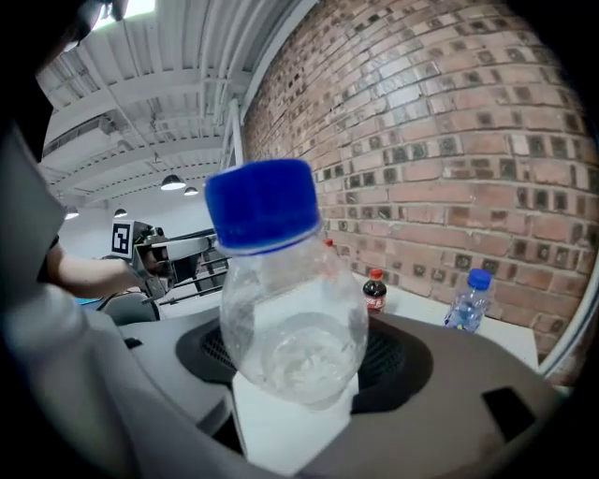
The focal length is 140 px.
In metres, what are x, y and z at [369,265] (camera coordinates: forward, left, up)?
(0.538, -0.281, -0.115)

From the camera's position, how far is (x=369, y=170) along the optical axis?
0.44 metres

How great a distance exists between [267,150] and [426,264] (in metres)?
1.30

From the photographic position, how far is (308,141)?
65.9 centimetres

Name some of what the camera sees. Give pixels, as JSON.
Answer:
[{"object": "bottle", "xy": [286, 300]}]

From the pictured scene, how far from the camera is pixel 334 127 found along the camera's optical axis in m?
0.50

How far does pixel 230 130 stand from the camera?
6.153ft

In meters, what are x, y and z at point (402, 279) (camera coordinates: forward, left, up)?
(0.421, -0.360, -0.148)

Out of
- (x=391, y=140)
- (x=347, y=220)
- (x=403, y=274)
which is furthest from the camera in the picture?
(x=347, y=220)

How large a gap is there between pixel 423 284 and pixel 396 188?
32.4 centimetres

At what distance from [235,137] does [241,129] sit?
36.4 centimetres

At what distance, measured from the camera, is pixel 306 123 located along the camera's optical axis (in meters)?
0.63

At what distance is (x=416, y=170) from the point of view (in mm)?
313

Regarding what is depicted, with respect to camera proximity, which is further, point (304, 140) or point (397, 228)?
point (304, 140)

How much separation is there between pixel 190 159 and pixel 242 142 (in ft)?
9.76

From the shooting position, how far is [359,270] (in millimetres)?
586

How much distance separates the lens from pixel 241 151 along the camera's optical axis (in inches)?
55.10

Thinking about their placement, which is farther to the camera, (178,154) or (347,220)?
(178,154)
